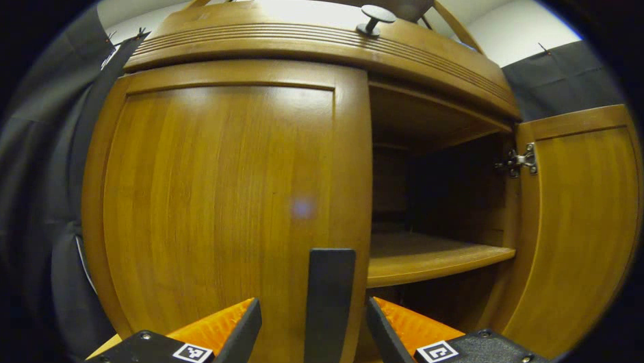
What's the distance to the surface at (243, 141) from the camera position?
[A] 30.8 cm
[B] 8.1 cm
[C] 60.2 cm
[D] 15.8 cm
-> D
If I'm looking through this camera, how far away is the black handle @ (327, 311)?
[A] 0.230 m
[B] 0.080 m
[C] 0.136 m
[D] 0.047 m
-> C
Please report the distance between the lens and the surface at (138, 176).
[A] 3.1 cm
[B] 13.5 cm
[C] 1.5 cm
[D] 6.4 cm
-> B
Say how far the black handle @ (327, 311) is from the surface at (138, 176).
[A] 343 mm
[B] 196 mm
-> B
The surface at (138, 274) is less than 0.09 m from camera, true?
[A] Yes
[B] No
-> B
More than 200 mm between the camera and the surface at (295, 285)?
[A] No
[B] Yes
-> A
